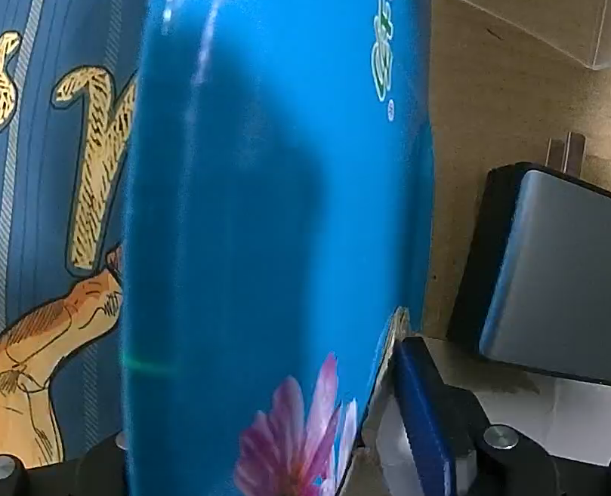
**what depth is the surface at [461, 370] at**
37.8 cm

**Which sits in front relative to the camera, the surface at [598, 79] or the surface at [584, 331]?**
the surface at [584, 331]

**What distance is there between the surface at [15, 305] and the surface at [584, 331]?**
46.4 cm

